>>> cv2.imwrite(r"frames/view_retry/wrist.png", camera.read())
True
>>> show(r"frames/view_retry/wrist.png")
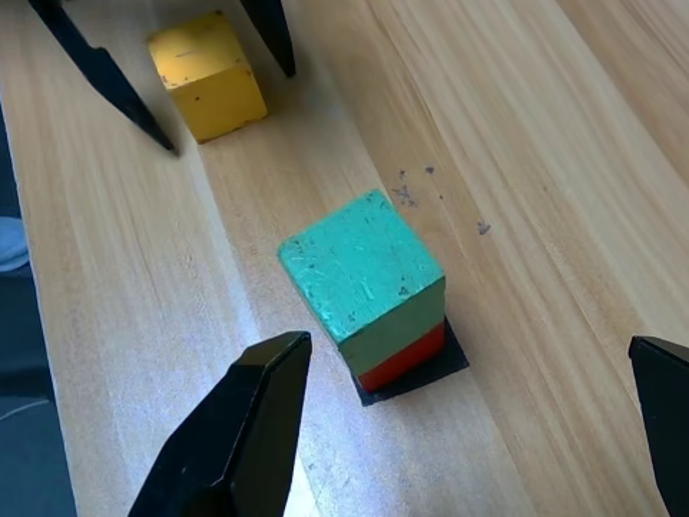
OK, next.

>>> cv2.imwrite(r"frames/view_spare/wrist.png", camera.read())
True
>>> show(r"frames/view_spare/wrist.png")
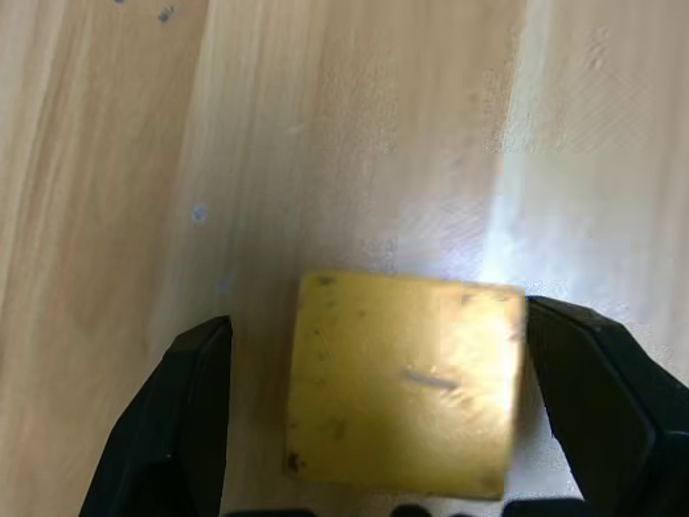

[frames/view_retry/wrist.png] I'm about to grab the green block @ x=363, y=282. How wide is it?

1.7 inches

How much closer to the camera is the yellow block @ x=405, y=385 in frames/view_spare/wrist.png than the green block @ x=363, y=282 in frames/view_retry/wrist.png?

3.0 inches

